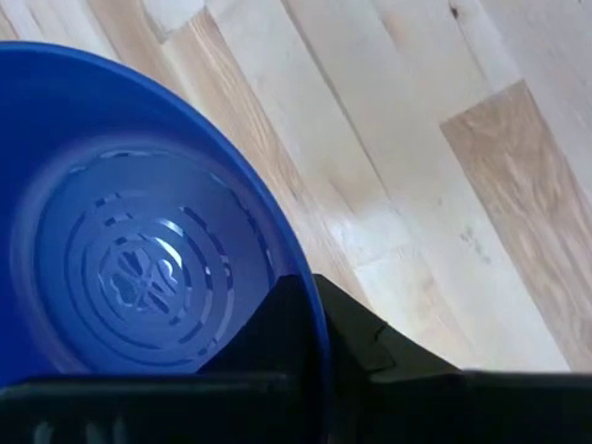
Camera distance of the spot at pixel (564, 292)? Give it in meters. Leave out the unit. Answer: 0.237
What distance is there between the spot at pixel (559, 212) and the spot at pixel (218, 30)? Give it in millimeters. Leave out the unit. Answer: 239
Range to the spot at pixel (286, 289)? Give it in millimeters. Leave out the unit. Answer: 94
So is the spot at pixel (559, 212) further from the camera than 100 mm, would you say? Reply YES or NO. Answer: YES
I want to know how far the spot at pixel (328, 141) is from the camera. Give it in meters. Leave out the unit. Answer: 0.262
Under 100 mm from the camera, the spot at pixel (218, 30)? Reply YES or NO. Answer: NO
